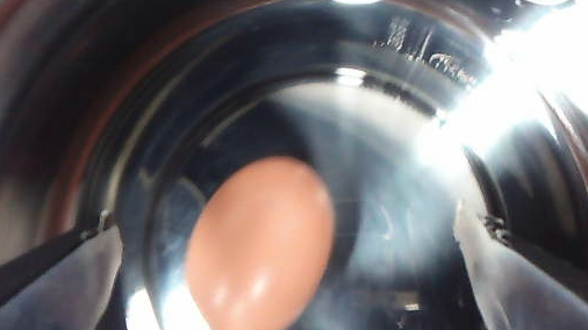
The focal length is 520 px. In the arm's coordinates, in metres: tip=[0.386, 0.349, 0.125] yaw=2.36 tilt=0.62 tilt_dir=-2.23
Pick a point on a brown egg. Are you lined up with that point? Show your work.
Brown egg: pixel (262, 237)
Spot straight below the gripper: (296, 229)
Error right in the picture ≈ -0.010 m
Error up in the picture ≈ -0.003 m
Picture right, in the arm's axes = (cos(yaw), sin(yaw)) = (cos(2.36), sin(2.36)) = (-0.710, 0.704)
Picture up, in the arm's axes = (-sin(yaw), cos(yaw)) = (-0.704, -0.710)
Move = error right * picture right + error up * picture up = -0.010 * (-0.710, 0.704) + (-0.003) * (-0.704, -0.710) = (0.009, -0.005) m
New position = tip + move = (0.386, 0.349) + (0.009, -0.005) = (0.395, 0.344) m
Distance to move = sqrt(0.009^2 + (-0.005)^2) = 0.010 m
Lined up (within 0.02 m)? 0.010 < 0.02, so yes
